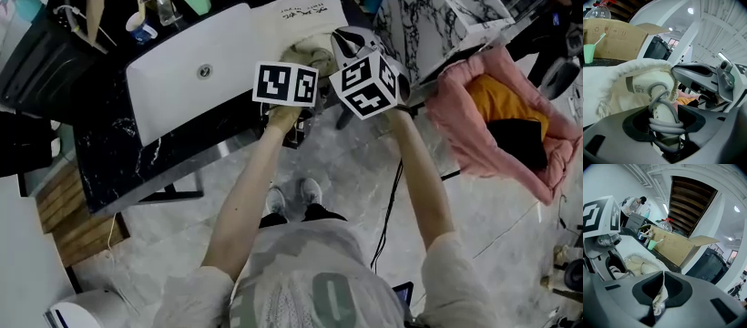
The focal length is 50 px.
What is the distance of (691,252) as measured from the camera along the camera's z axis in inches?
30.79

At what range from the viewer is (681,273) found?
43.4 cm

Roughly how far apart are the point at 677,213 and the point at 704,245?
1.758 m

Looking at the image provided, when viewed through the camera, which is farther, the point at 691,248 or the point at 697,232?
the point at 697,232

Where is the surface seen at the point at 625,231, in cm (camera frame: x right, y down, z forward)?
(-50.8, -18.3, 50.5)

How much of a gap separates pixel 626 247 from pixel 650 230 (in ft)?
1.008

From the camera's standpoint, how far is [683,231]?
2.332 metres

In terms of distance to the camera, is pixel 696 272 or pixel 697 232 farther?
pixel 697 232

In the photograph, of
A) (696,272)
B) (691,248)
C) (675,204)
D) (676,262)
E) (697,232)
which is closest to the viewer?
(691,248)

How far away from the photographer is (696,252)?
2.098 ft

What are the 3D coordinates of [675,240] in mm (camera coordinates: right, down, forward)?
(105, -58, 464)

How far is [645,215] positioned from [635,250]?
73.3 cm

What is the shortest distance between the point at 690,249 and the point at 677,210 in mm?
1930

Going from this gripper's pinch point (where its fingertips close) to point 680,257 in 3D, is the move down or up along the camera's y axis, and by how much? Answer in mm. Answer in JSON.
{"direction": "down", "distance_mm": 61}

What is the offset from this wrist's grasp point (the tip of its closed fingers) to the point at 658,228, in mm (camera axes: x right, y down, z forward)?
(-64, -258, 423)

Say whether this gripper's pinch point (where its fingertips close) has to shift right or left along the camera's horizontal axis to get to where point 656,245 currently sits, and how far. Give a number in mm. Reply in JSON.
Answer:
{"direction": "left", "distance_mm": 91}

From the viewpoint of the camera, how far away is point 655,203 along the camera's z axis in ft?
7.755

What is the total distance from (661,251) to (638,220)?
29.07 inches

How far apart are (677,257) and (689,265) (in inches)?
13.46

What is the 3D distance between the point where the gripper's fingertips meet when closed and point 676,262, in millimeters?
448

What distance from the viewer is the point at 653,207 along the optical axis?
246.9cm

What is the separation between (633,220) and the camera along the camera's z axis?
0.812 meters

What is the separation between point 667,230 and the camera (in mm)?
687

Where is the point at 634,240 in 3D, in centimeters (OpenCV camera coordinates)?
(-34.3, -6.2, 49.3)

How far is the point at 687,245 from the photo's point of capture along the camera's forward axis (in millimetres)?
432

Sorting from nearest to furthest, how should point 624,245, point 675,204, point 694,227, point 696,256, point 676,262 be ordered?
1. point 624,245
2. point 676,262
3. point 696,256
4. point 675,204
5. point 694,227
